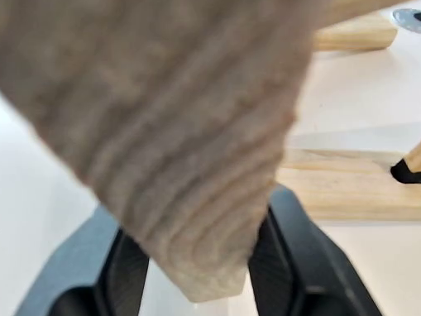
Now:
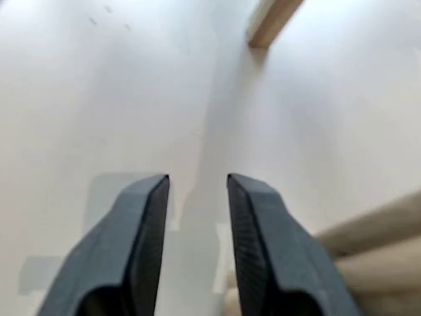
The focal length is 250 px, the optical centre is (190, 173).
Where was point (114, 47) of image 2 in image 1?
[9, 117]
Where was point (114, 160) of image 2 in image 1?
[6, 197]
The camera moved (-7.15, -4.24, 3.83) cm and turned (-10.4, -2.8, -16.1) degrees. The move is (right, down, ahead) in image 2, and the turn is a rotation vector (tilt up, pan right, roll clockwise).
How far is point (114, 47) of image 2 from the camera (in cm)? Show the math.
In image 1: (9, 117)
Lens distortion: small
Corrected for the turn = (9, 117) rotated by (10.4, 2.8, 16.1) degrees = (44, 20)
Shift in x = 44 - 114 = -70 px
Pixels from centre = 44 - 190 = -146 px
Depth = (focal length * move right - pixels from centre * move ahead) / shift = (250 * (-7.15) - (-146) * 3.83) / (-70) = (-1787.5 - (-559.18)) / (-70) = -1228.32 / (-70) = 17.5 cm
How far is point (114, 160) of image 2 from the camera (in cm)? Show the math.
In image 1: (6, 197)
Lens distortion: small
Corrected for the turn = (6, 197) rotated by (10.4, 2.8, 16.1) degrees = (28, 103)
Shift in x = 28 - 114 = -86 px
Pixels from centre = 28 - 190 = -162 px
Depth = (focal length * move right - pixels from centre * move ahead) / shift = (250 * (-7.15) - (-162) * 3.83) / (-86) = (-1787.5 - (-620.46)) / (-86) = -1167.04 / (-86) = 13.6 cm
